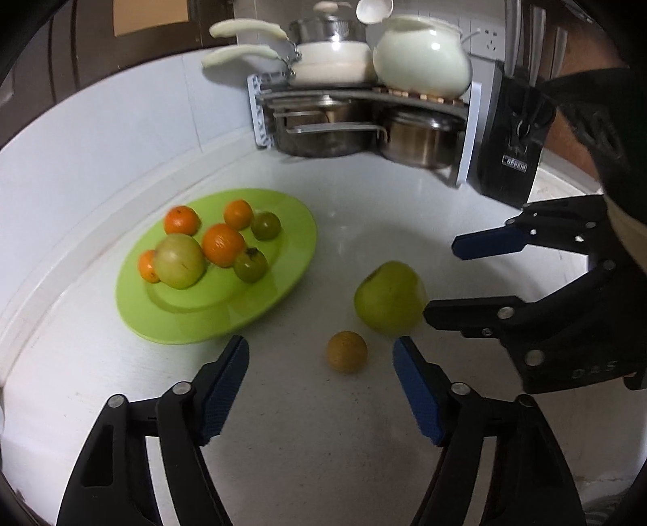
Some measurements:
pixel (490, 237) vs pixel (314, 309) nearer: pixel (490, 237)
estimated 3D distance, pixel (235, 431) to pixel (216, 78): 52 cm
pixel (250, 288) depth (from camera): 20 cm
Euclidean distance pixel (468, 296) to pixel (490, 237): 7 cm
